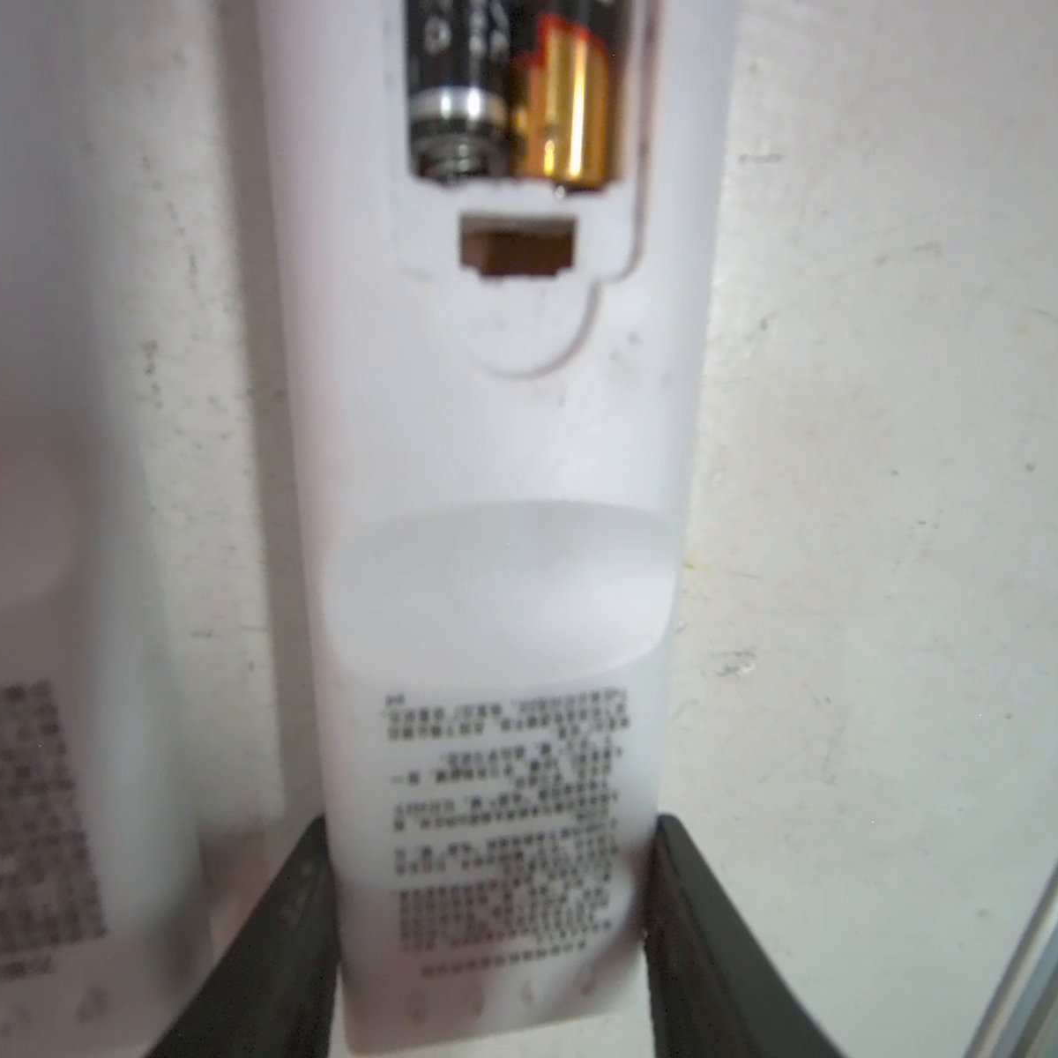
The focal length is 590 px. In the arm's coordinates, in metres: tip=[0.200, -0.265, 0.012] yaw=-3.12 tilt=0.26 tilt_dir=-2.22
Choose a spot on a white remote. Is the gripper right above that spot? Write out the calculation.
White remote: pixel (497, 439)
Going straight down, the gripper lands at: (482, 863)
Error right in the image ≈ -0.001 m
Error up in the image ≈ 0.064 m
Image right, in the arm's axes = (cos(yaw), sin(yaw)) = (cos(-3.12), sin(-3.12)) = (-1.000, -0.022)
Image up, in the arm's axes = (-sin(yaw), cos(yaw)) = (0.022, -1.000)
Move = error right × image right + error up × image up = -0.001 × (-1.000, -0.022) + 0.064 × (0.022, -1.000) = (0.002, -0.064) m
New position = tip + move = (0.200, -0.265) + (0.002, -0.064) = (0.202, -0.329) m
Distance to move = √(0.002² + (-0.064)²) = 0.064 m
Lined up (within 0.02 m)? 0.064 ≥ 0.02, so no
